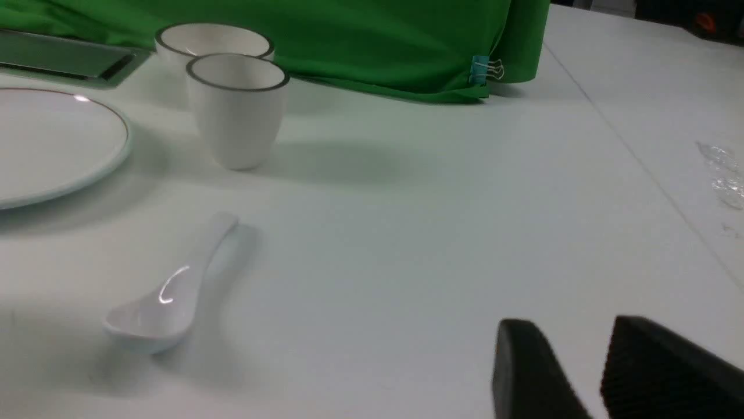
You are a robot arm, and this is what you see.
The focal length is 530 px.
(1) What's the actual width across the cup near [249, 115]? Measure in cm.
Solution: Roughly 6.8 centimetres.
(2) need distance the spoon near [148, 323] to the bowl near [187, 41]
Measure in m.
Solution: 0.352 metres
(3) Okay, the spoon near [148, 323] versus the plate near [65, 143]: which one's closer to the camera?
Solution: Should be the spoon.
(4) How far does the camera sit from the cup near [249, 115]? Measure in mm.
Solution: Somewhere near 395 millimetres.
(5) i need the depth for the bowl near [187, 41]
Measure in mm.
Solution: Around 543 millimetres.
